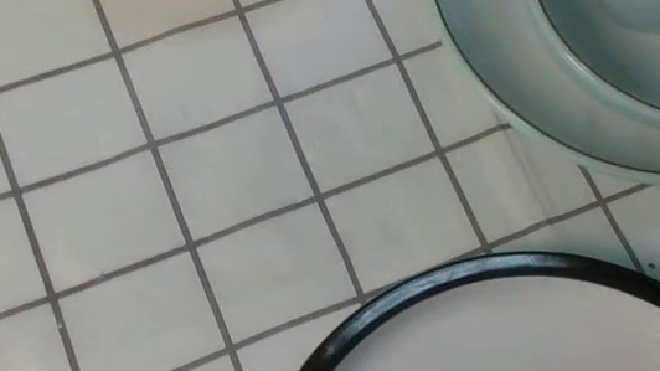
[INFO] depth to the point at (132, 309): 38.5 centimeters
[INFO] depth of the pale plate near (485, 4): 41.9 centimeters
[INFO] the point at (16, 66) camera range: 41.5 centimeters
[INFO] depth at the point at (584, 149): 39.7 centimeters
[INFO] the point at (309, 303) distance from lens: 38.7 centimeters
